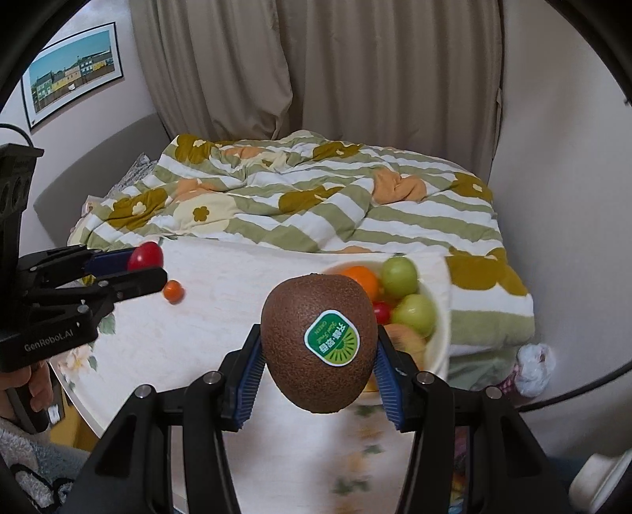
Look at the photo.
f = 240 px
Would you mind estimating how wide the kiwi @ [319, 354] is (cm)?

Probably around 4.8 cm.

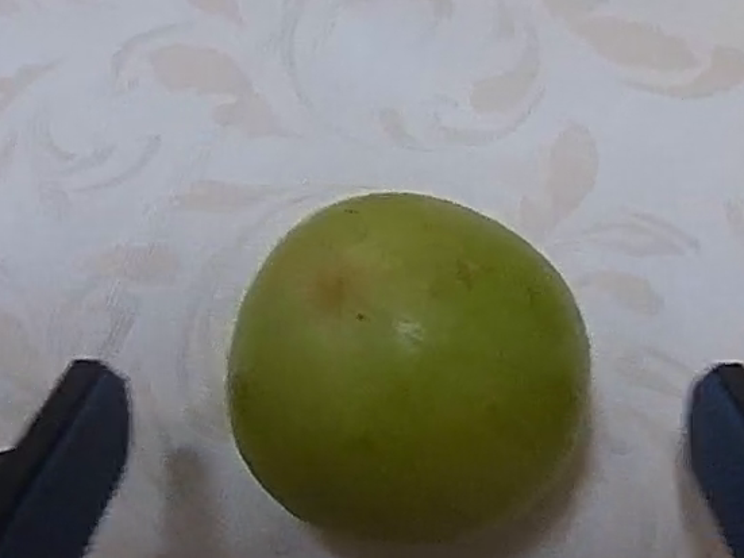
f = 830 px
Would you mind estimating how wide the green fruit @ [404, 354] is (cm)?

Probably around 4.8 cm.

